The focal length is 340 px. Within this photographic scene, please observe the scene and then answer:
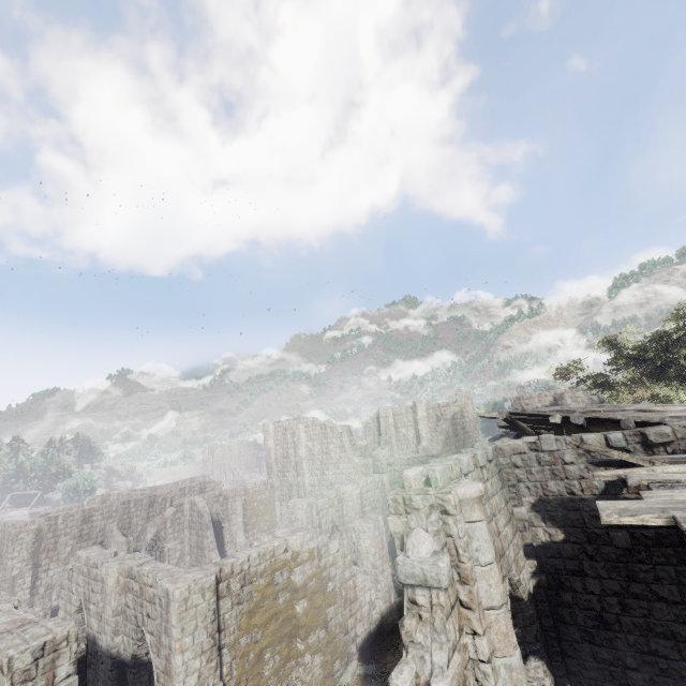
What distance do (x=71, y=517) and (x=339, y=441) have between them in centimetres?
2192

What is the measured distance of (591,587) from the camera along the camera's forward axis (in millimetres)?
9320

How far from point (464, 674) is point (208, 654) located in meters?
9.32

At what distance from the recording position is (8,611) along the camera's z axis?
9984 millimetres

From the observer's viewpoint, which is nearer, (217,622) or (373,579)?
(217,622)

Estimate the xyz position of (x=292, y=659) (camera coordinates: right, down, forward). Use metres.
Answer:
(-1.91, 11.91, 12.90)

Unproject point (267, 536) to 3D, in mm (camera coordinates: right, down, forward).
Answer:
(-6348, 16252, 28812)

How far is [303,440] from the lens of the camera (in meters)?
35.1

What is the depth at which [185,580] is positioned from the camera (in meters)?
10.9

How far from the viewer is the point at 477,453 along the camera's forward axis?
29.0 ft

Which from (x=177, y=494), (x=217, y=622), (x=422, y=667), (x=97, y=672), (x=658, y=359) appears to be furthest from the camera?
(x=177, y=494)

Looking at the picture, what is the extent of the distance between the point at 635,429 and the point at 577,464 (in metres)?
1.83

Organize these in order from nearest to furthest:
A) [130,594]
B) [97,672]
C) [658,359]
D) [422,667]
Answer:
[422,667], [130,594], [97,672], [658,359]

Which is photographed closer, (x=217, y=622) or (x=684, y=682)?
(x=684, y=682)

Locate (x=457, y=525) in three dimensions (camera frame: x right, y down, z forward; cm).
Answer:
(195, 313, 587)

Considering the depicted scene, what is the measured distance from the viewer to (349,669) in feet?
46.4

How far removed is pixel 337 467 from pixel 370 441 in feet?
32.1

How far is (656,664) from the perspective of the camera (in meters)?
8.46

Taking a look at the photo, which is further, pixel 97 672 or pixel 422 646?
pixel 97 672

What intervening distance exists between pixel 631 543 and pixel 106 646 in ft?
59.2

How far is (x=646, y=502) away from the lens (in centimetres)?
537

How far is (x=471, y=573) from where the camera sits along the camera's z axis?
5723mm

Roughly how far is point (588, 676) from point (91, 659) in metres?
18.6
